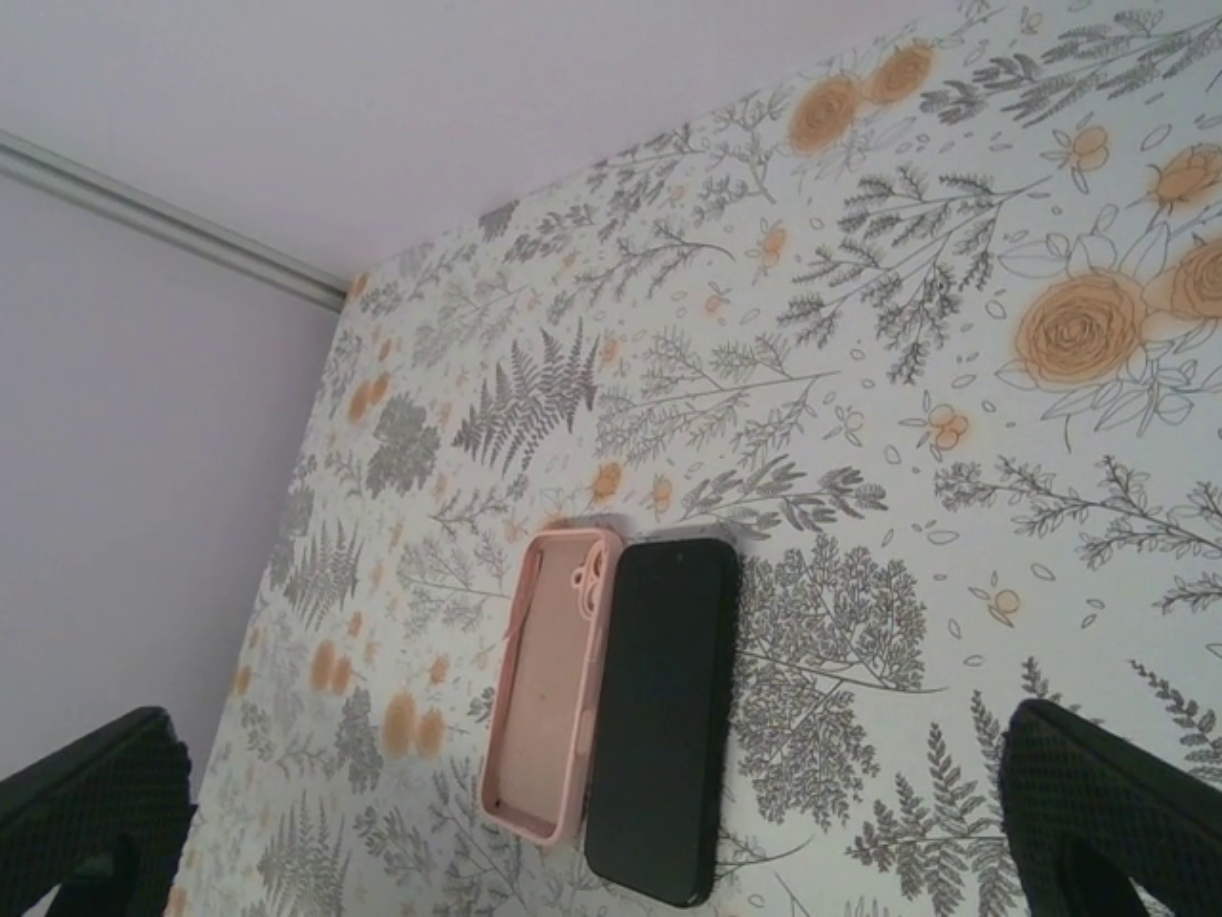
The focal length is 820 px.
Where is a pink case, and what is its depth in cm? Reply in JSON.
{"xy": [543, 715], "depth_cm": 41.6}
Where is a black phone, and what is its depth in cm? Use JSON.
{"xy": [673, 619], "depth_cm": 36.0}
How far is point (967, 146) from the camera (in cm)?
32.4
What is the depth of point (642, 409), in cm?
43.5
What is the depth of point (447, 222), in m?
0.694
